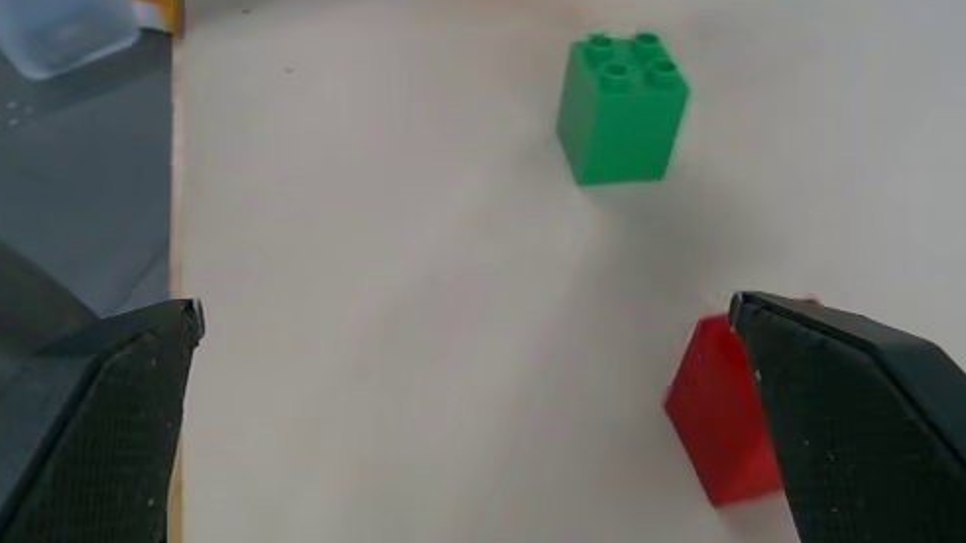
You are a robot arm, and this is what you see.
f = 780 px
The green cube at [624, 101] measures 0.04 metres across.
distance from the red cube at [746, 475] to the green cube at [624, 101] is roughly 0.12 metres
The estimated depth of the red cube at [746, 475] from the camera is 0.17 metres.
